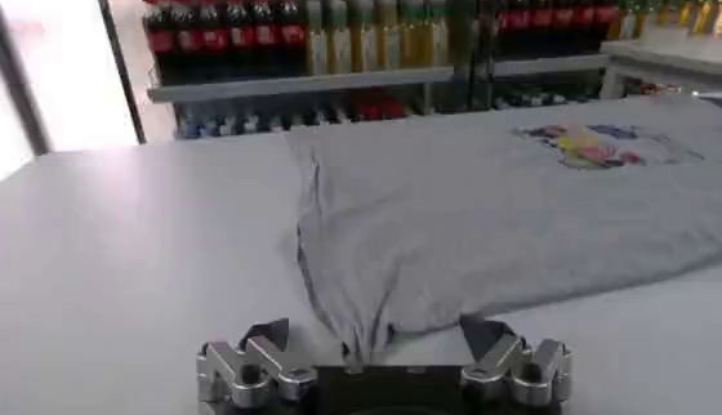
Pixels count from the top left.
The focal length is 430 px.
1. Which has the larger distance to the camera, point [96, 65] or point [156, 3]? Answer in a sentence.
Point [96, 65] is farther.
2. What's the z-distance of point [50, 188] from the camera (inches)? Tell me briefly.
16.0 inches from the camera.
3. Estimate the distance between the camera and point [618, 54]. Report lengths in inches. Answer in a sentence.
I'd say 45.4 inches.
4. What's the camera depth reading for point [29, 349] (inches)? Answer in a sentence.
The depth is 8.4 inches.
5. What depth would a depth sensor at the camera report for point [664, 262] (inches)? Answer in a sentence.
The depth is 10.6 inches.
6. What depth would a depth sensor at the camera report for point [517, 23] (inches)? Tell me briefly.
51.5 inches from the camera.
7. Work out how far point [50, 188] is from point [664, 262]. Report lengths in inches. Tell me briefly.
Best guess: 20.3 inches.
